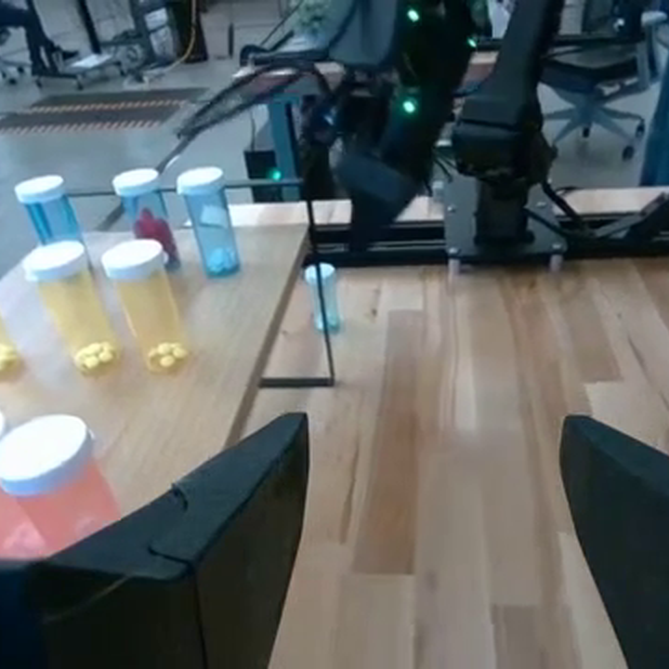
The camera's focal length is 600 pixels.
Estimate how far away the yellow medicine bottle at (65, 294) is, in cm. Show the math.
Real size ≈ 6.6 cm
Edges: (49, 246), (93, 374)
Size in the image = √((93 − 49)² + (374 − 246)²) = 135 px
Depth = focal length × real size / size in the image = 600 × 6.6 / 135 = 29.3 cm
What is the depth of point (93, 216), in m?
2.879
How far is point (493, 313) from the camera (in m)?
0.576
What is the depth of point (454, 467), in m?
0.423
